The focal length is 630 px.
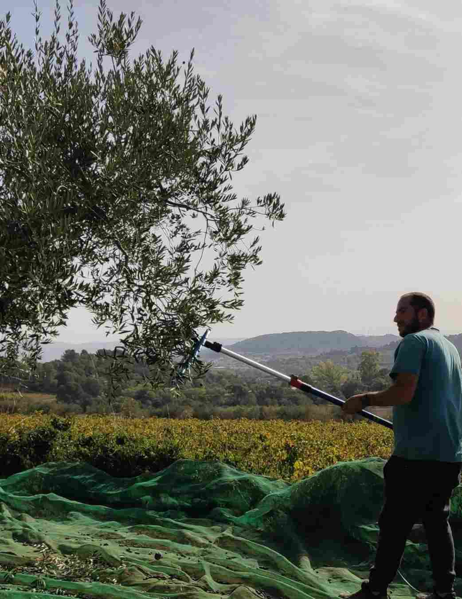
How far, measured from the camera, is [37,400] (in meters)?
25.4

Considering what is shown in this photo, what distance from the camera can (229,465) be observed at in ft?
33.6

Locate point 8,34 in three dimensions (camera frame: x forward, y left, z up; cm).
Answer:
(712, 254, 302)

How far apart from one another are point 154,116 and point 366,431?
27.4ft

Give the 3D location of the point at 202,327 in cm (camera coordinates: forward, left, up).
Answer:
(739, 33, -33)

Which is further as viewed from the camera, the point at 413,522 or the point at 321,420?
the point at 321,420

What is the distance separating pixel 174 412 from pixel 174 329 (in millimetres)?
13845

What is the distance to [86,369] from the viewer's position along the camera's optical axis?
81.8 feet

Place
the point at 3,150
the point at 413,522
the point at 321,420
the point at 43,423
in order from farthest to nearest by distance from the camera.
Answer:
the point at 321,420 → the point at 43,423 → the point at 3,150 → the point at 413,522

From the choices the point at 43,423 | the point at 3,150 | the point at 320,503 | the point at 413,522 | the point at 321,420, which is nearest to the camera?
the point at 413,522

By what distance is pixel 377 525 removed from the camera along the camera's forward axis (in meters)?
8.03

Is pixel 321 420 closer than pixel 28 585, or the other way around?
pixel 28 585

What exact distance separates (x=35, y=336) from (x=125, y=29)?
3.90m

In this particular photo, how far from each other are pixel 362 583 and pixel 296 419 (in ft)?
44.3

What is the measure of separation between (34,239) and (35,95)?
88.2 inches

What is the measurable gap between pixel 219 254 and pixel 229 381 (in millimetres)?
23333

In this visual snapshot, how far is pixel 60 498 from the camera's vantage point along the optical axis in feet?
31.8

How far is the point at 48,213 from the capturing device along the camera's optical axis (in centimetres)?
584

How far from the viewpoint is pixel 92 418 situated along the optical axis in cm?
1641

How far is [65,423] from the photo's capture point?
43.9 ft

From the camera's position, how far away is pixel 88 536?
8.20 metres

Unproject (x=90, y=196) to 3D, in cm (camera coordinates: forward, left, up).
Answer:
(690, 155, 114)

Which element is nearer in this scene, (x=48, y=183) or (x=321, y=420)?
(x=48, y=183)
